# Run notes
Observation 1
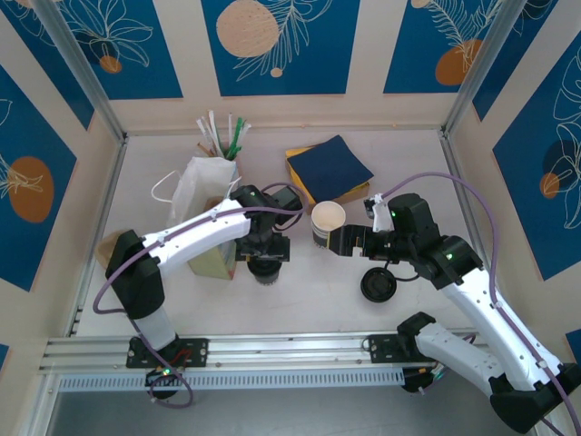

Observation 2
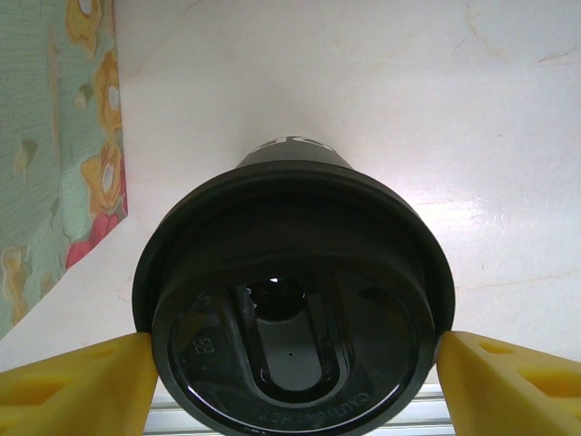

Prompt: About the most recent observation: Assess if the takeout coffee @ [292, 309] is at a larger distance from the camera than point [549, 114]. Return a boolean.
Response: False

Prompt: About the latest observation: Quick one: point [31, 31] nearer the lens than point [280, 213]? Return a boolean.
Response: False

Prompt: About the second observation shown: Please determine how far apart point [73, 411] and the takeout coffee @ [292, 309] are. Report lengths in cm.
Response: 4 cm.

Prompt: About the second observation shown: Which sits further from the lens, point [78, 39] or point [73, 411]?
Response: Point [78, 39].

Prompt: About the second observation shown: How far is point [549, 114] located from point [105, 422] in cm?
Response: 22 cm.

